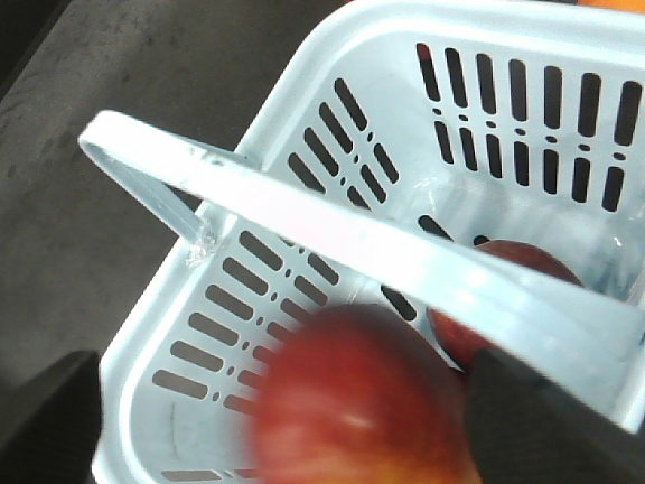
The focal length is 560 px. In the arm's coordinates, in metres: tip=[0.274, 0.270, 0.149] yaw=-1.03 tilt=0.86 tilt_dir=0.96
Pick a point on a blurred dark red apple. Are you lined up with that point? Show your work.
Blurred dark red apple: at (360, 431)
Spot straight below the gripper: (372, 425)
Gap right in the image: about -0.003 m
Gap up in the image: about -0.002 m
Image right, in the arm's axes = (cos(yaw), sin(yaw)) = (cos(-1.03), sin(-1.03)) = (0.515, -0.857)
Image up, in the arm's axes = (-sin(yaw), cos(yaw)) = (0.857, 0.515)
Move = gap right * image right + gap up * image up = -0.003 * (0.515, -0.857) + (-0.002) * (0.857, 0.515) = (-0.003, 0.002) m
New position = tip + move = (0.274, 0.270) + (-0.003, 0.002) = (0.271, 0.272) m
Distance to move = sqrt((-0.003)^2 + 0.002^2) = 0.004 m
Lined up (within 0.02 m)? 0.004 < 0.02, so yes
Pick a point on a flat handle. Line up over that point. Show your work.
Flat handle: at (376, 259)
Spot straight below the gripper: (372, 425)
Gap right in the image: about 0.022 m
Gap up in the image: about 0.029 m
Image right, in the arm's axes = (cos(yaw), sin(yaw)) = (cos(-1.03), sin(-1.03)) = (0.515, -0.857)
Image up, in the arm's axes = (-sin(yaw), cos(yaw)) = (0.857, 0.515)
Move = gap right * image right + gap up * image up = 0.022 * (0.515, -0.857) + 0.029 * (0.857, 0.515) = (0.036, -0.004) m
New position = tip + move = (0.274, 0.270) + (0.036, -0.004) = (0.310, 0.266) m
Distance to move = sqrt(0.036^2 + (-0.004)^2) = 0.036 m
Lined up already (within 0.02 m)? 0.036 >= 0.02, so no
